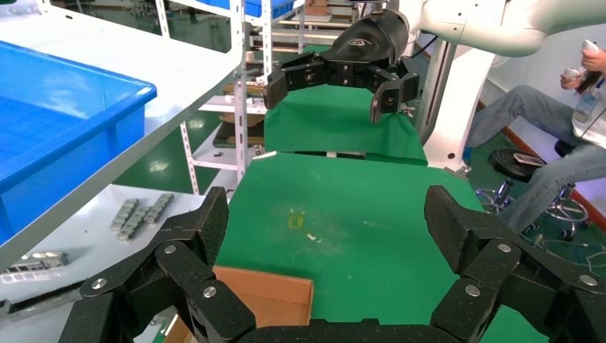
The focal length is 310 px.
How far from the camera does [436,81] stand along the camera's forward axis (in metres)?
1.80

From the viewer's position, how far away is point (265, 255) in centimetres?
59.9

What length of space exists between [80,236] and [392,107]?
838 millimetres

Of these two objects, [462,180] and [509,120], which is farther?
[509,120]

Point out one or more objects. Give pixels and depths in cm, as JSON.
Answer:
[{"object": "seated person", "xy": [584, 163], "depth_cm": 142.7}]

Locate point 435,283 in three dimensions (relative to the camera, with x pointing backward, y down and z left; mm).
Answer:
(-564, 197, -240)

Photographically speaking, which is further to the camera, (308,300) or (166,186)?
(166,186)

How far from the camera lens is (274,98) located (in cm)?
31.4

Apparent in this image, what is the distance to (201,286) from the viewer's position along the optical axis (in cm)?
9.0

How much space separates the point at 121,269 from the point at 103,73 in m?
0.36

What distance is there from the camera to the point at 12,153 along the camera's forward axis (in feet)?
1.03

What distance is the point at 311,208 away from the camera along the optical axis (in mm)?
723

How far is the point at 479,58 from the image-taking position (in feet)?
5.33

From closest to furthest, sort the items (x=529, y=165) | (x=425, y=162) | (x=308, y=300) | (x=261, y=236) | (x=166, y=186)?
1. (x=308, y=300)
2. (x=261, y=236)
3. (x=425, y=162)
4. (x=529, y=165)
5. (x=166, y=186)

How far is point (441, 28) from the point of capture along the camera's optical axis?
53.9cm

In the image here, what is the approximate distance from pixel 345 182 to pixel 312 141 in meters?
0.66

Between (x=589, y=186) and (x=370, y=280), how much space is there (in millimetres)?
2410

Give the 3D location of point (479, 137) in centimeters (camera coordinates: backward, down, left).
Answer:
(-192.4, -23.6, -109.1)
